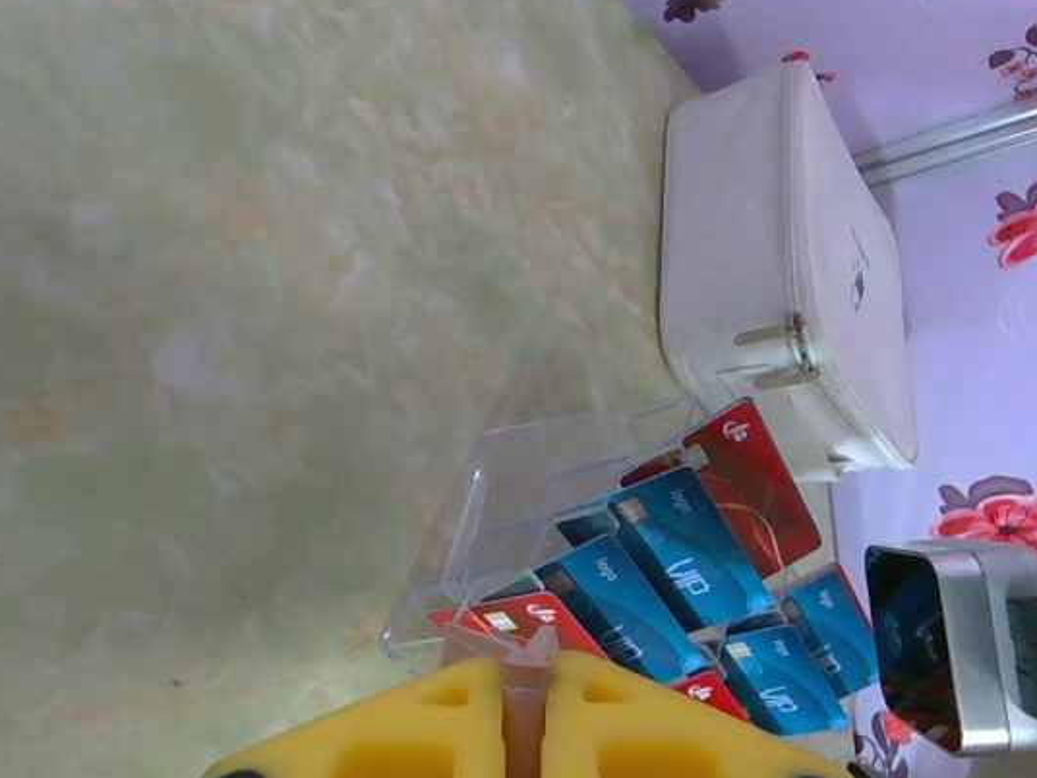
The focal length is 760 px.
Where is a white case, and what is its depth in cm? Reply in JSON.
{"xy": [778, 246], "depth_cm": 43.2}
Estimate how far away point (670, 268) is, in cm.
47.7
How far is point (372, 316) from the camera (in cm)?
28.6
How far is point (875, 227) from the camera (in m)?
0.592
